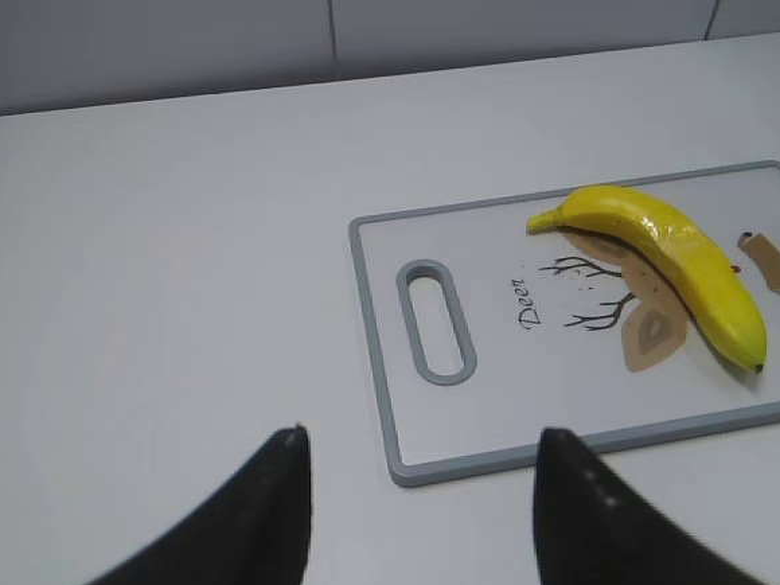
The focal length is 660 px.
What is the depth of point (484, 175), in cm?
55.8
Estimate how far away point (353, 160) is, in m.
0.581
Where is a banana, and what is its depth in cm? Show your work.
Position in the image: (631, 215)
Opposite edges: (568, 198), (764, 323)
Apparent span = sqrt((764 - 568)**2 + (323 - 198)**2) = 232 px
True span ~ 15.9 cm
Distance = focal length * true span / apparent span = 660 * 15.9 / 232 = 45.2 cm
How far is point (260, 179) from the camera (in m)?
0.569
